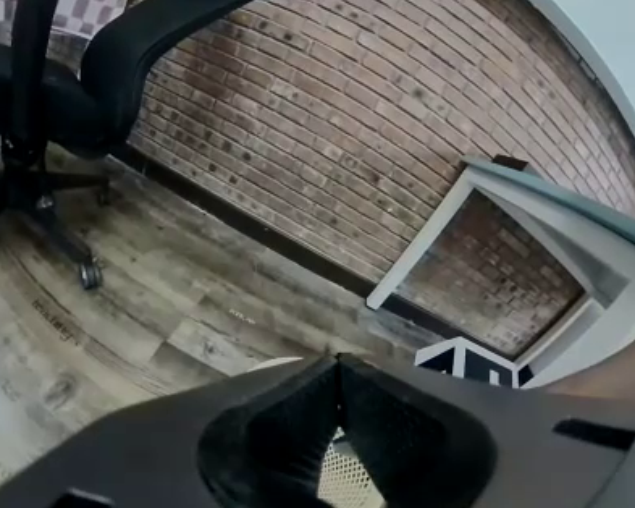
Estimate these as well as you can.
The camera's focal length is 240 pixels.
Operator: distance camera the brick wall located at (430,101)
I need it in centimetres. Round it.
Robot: The depth is 73 cm.
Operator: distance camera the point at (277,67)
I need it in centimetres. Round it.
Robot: The depth is 74 cm.
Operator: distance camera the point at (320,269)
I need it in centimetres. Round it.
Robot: The depth is 109 cm.
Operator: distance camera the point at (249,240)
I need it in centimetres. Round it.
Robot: The depth is 106 cm.
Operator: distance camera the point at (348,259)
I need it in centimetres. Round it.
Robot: The depth is 107 cm.
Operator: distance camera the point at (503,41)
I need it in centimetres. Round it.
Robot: The depth is 56 cm.
